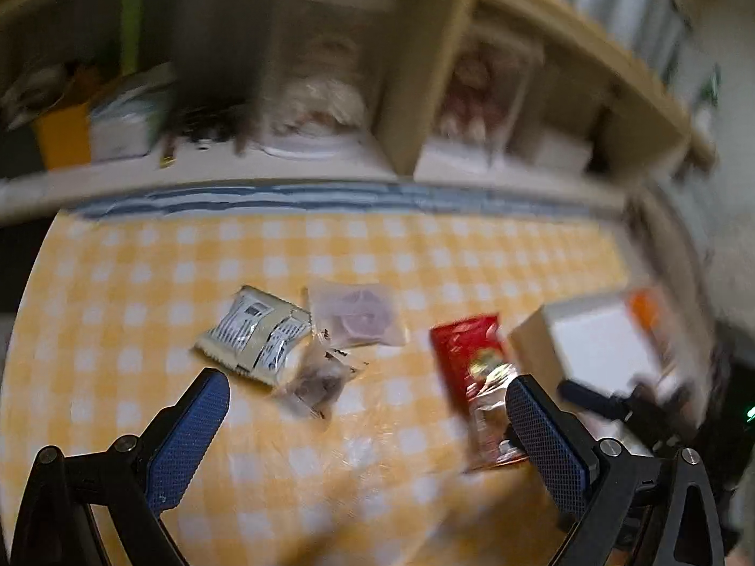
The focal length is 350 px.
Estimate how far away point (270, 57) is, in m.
0.282
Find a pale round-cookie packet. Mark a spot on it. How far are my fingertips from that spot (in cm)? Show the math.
Where the fingertips would meet: pixel (364, 369), depth ≈ 13.1 cm
Pale round-cookie packet: pixel (358, 315), depth ≈ 25.7 cm
Ahead = object depth - fingertip depth = 25.7 - 13.1 = 12.6 cm
Right of the fingertips ≈ -0.5 cm
Down from the fingertips ≈ -0.8 cm
Distance = sqrt(ahead^2 + right^2 + down^2) = sqrt(12.6^2 + (-0.5)^2 + (-0.8)^2) = 12.6 cm
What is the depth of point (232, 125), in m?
0.367
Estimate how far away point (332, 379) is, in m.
0.228
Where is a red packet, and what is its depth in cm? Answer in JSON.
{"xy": [476, 371], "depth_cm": 24.5}
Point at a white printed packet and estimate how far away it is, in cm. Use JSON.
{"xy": [254, 336], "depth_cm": 21.2}
